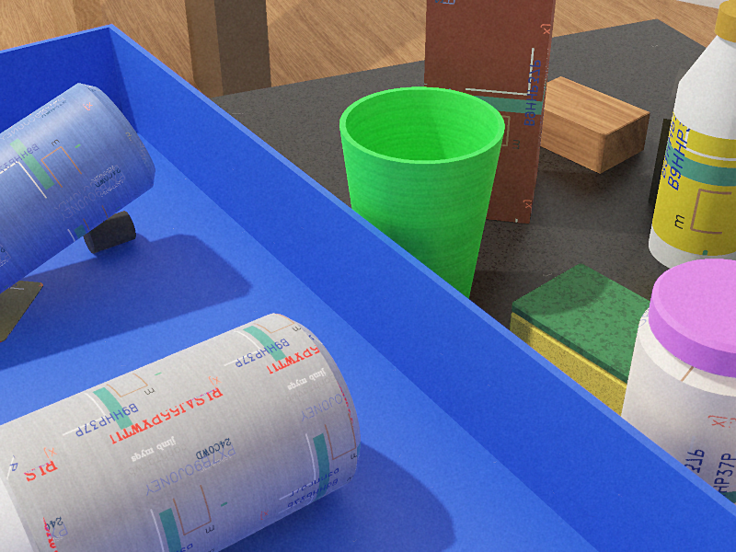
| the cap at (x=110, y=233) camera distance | 60 centimetres. |
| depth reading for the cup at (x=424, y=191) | 49 centimetres. |
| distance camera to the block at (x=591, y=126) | 68 centimetres. |
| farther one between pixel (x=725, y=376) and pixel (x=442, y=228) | Pixel (x=442, y=228). |
